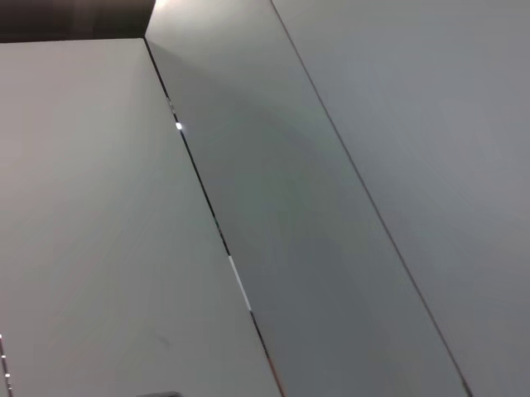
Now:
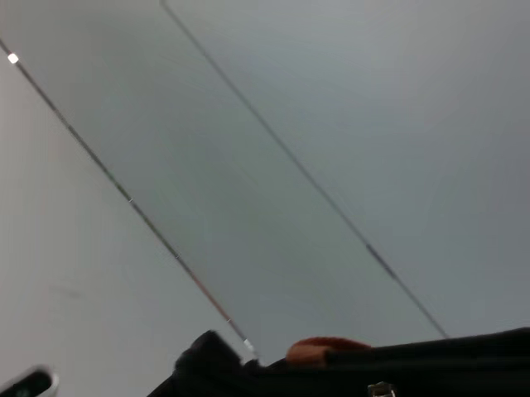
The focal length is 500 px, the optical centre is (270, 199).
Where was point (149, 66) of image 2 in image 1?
[302, 166]
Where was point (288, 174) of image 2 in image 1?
[403, 292]
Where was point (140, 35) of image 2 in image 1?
[303, 140]
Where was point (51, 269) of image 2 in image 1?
[156, 315]
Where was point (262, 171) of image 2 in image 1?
[377, 283]
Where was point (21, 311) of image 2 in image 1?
[120, 344]
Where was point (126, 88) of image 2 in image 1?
[273, 179]
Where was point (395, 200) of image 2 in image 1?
[507, 347]
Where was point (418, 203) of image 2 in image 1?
out of view
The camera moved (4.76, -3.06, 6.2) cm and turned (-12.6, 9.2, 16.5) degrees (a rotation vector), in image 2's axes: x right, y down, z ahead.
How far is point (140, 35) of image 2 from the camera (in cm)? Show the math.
In image 1: (303, 140)
Lens distortion: small
With the camera's turn undone = (303, 140) rotated by (12.6, -9.2, -16.5) degrees = (187, 29)
Parallax in x = 187 − 140 = 47 px
Pixels from centre = 187 − 270 = -83 px
Depth = (focal length × move right − pixels from centre × move ahead) ÷ parallax = (500 × 4.76 − (-83) × 6.2) ÷ 47 = (2380 − (-514.6)) ÷ 47 = 2894.6 ÷ 47 = 61.6 cm
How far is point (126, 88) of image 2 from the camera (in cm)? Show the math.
In image 1: (273, 179)
Lens distortion: small
With the camera's turn undone = (273, 179) rotated by (12.6, -9.2, -16.5) degrees = (169, 78)
Parallax in x = 169 − 126 = 43 px
Pixels from centre = 169 − 270 = -101 px
Depth = (focal length × move right − pixels from centre × move ahead) ÷ parallax = (500 × 4.76 − (-101) × 6.2) ÷ 43 = (2380 − (-626.2)) ÷ 43 = 3006.2 ÷ 43 = 69.9 cm
